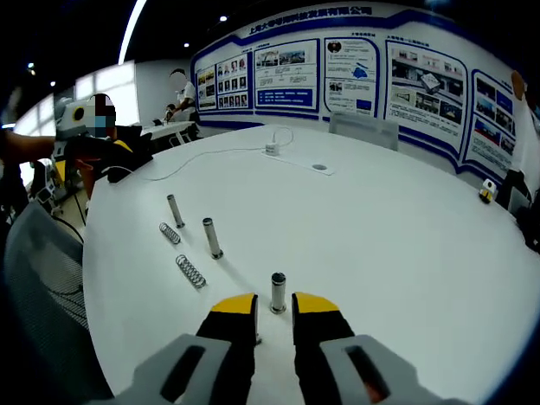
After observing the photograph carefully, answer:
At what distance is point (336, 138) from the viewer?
0.86m

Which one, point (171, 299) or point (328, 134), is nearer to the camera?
point (171, 299)

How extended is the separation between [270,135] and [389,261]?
806 mm

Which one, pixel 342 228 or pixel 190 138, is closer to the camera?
pixel 342 228

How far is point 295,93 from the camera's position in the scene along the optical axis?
2187 mm

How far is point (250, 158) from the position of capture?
0.55 metres

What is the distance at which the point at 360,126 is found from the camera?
899 mm

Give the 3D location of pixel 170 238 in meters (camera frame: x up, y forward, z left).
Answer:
(-0.053, 0.242, 0.149)

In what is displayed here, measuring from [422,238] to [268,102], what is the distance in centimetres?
287.0

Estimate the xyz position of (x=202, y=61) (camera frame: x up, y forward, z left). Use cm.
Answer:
(341.9, 318.4, 166.3)

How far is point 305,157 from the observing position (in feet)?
1.84

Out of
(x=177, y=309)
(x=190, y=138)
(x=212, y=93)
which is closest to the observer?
(x=177, y=309)

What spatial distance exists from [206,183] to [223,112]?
366.1 cm

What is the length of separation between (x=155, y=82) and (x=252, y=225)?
505.8 cm

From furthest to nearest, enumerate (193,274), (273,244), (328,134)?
1. (328,134)
2. (273,244)
3. (193,274)

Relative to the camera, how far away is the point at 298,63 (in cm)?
189.9

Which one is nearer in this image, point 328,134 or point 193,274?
point 193,274

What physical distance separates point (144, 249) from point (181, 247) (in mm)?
66

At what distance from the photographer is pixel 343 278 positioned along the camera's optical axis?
190 millimetres

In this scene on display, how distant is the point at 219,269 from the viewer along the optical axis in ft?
0.68

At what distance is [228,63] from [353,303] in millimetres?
3882

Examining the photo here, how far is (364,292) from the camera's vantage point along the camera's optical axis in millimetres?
170

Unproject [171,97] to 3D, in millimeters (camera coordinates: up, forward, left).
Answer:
(2735, 3651, 2559)
